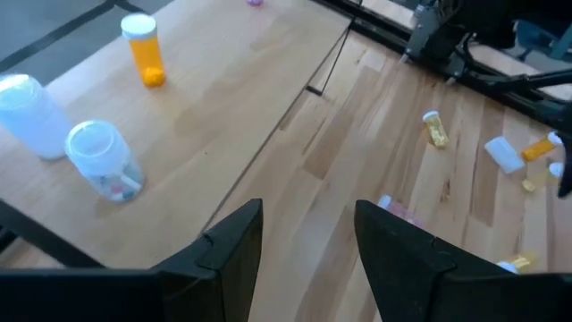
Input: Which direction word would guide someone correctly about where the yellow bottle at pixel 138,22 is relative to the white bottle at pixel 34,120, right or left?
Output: right
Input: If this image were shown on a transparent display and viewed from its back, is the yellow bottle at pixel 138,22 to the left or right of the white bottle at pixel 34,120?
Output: left
